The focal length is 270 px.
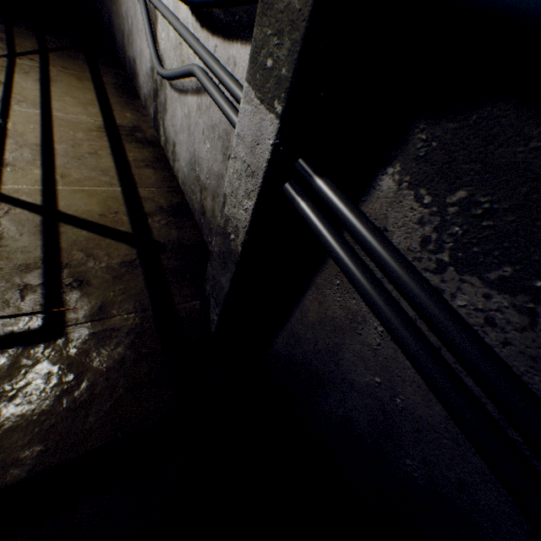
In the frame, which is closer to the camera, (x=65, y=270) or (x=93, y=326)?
(x=93, y=326)

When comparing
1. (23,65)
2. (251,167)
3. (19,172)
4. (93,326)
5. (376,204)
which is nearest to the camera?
(376,204)

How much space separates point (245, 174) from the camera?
3.27ft

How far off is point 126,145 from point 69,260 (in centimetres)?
160

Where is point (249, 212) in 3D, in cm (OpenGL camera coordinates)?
(-8, 22, -102)

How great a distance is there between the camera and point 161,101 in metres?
2.68

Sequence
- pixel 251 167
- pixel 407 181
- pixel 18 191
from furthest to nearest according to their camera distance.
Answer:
1. pixel 18 191
2. pixel 251 167
3. pixel 407 181

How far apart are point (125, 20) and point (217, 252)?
4160 millimetres

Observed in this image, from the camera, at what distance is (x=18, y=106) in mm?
2578

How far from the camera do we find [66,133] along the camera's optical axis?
254 cm

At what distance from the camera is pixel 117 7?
370 centimetres

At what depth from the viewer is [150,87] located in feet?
9.89

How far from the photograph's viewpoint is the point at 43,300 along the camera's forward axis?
147 cm

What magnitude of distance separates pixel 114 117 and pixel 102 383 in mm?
2994

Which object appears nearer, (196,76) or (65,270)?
(196,76)

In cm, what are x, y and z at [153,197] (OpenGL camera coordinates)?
(-101, 63, -233)

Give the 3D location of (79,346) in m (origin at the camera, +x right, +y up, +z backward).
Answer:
(-0.97, -0.39, -1.38)

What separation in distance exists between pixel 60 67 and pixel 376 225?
4.66 metres

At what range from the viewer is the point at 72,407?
47.4 inches

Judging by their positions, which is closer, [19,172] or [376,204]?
[376,204]

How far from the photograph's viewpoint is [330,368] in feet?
3.59

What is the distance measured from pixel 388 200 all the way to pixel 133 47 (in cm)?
428

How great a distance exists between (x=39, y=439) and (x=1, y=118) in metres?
2.79
